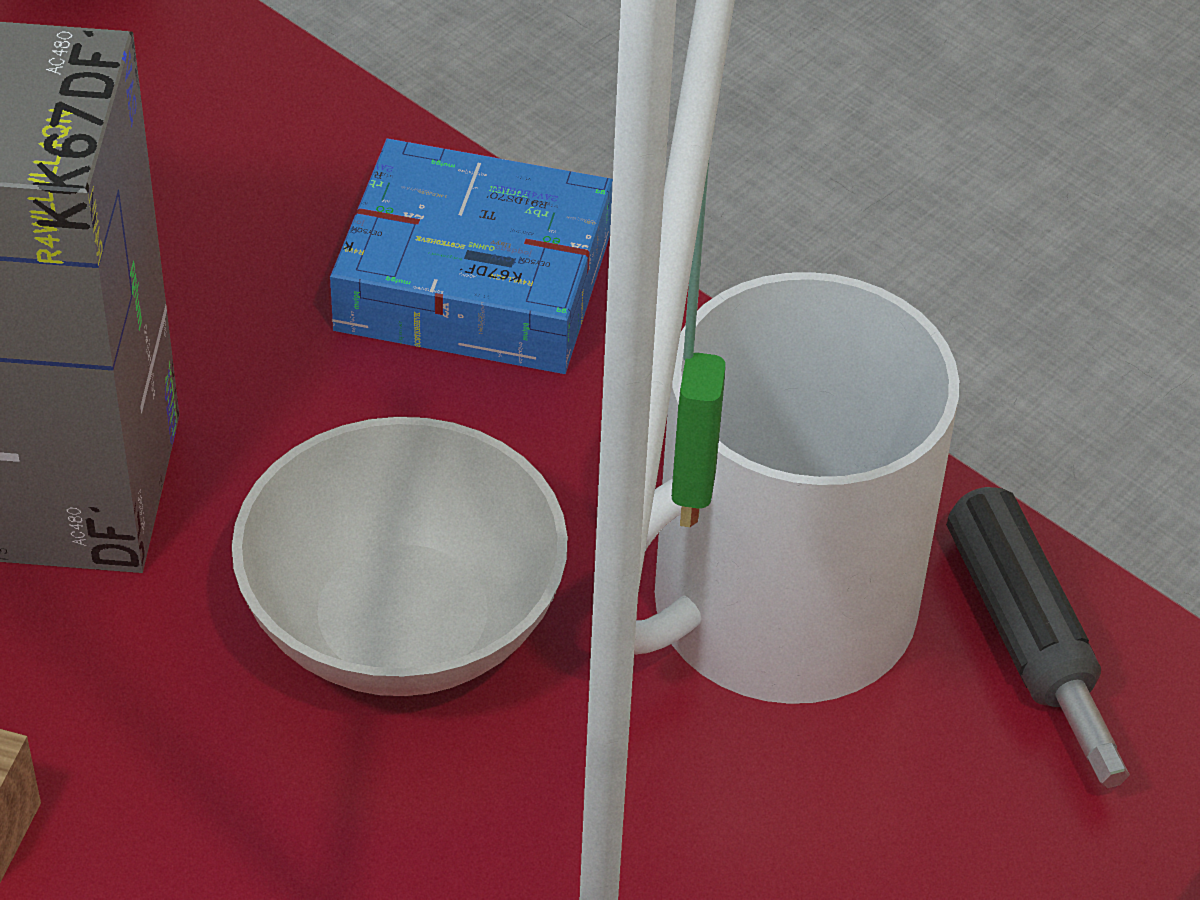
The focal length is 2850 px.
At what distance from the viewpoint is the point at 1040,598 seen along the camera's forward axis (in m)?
0.867

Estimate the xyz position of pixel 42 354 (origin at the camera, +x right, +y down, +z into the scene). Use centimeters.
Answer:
(-16.0, -2.7, 81.9)

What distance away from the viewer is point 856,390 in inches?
34.34

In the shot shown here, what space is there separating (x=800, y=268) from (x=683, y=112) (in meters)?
1.271

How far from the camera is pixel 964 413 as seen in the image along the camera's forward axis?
1.791 meters

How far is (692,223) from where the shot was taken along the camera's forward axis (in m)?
0.596

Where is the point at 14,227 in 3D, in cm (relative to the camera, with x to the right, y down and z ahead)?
(-16.0, -6.1, 78.0)

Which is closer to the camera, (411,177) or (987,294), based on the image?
(411,177)

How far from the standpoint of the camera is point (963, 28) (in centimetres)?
203.5

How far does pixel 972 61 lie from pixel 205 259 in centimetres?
112.2

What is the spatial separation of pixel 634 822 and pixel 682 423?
0.174m

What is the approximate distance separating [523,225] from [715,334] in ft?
0.453

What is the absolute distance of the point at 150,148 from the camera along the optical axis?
102.0 cm

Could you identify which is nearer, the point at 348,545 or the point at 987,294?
the point at 348,545

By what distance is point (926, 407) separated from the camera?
84.7cm

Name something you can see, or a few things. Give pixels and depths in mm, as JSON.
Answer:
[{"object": "mug", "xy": [804, 545], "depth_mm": 810}, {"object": "plug", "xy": [697, 434], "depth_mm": 709}]

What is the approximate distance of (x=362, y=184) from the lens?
1.011m

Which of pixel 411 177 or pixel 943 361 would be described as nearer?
pixel 943 361
